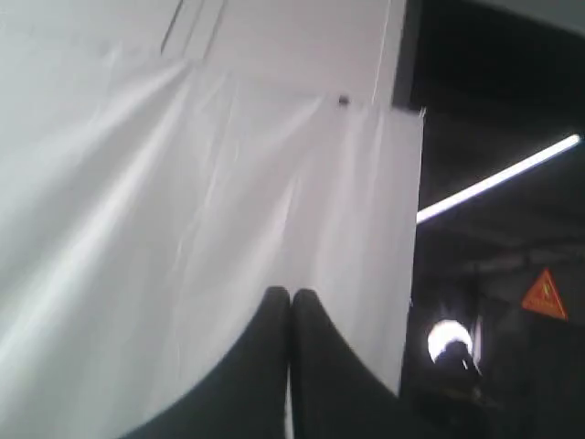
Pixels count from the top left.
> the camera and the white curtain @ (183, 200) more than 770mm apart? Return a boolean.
False
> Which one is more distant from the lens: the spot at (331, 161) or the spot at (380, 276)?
spot at (331, 161)
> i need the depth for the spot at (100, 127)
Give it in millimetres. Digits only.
515
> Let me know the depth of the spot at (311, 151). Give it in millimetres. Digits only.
528
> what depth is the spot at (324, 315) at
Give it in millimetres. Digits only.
99
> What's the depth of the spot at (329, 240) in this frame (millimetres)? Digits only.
470
